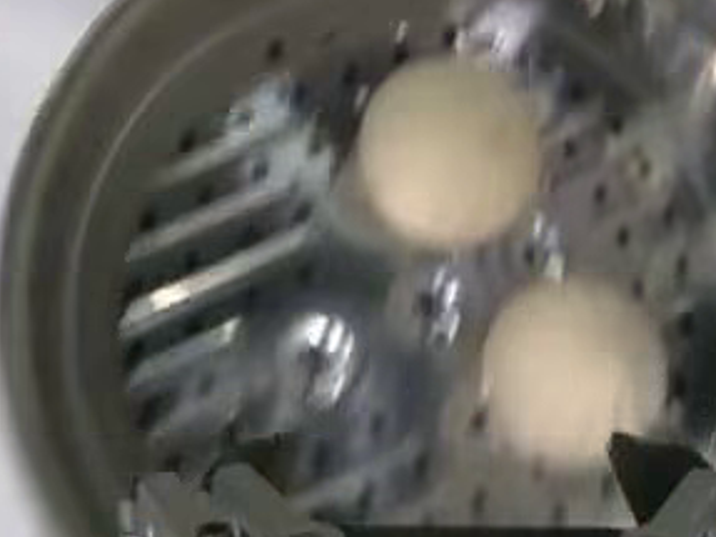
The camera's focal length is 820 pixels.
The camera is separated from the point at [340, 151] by 34.7 cm.
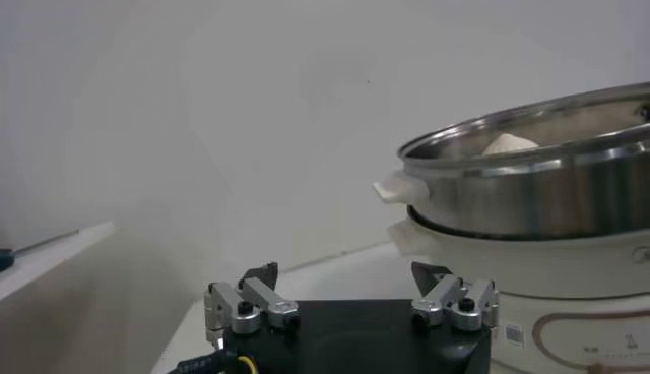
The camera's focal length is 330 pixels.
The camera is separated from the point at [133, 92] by 59.5 cm.
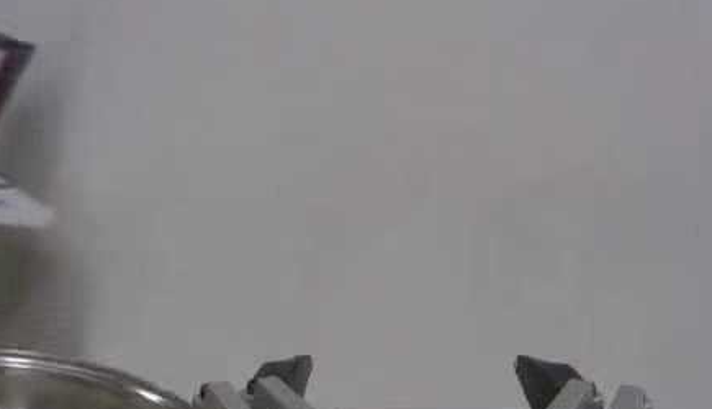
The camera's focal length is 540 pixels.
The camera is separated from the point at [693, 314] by 33.4 cm.
